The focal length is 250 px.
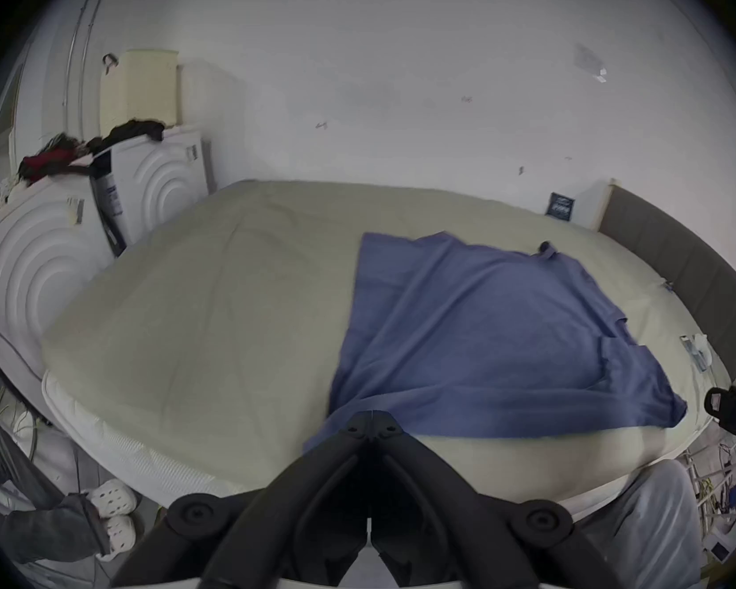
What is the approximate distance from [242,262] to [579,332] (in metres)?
0.648

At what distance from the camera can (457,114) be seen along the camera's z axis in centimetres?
90.1

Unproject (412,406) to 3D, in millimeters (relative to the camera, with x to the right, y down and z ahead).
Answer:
(45, 114, 237)

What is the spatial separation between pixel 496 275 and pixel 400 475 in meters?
0.477

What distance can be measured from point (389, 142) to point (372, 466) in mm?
1208

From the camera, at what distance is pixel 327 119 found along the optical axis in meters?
0.968

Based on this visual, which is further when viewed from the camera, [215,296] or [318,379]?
[215,296]

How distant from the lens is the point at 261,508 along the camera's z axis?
0.044 m

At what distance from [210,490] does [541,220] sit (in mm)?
1265

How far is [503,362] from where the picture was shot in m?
0.288

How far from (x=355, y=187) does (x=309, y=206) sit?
0.993ft

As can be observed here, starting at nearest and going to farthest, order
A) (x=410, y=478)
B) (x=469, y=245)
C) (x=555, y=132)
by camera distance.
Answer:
(x=410, y=478) → (x=469, y=245) → (x=555, y=132)

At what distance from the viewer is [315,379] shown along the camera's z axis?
266 mm

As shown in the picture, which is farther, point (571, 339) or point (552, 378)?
point (571, 339)

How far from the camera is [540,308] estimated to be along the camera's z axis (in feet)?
1.270

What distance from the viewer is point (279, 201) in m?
0.754

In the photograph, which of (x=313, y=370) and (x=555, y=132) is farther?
(x=555, y=132)

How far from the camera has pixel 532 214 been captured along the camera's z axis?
37.69 inches

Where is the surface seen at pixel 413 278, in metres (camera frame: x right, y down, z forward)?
(0.078, -0.028, 0.428)

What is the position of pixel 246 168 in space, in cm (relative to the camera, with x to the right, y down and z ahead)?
(-62.8, -65.9, 111.1)

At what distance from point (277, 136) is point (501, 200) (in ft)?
3.791

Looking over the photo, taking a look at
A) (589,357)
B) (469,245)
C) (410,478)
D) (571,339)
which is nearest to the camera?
(410,478)

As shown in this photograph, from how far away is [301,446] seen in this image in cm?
20.2
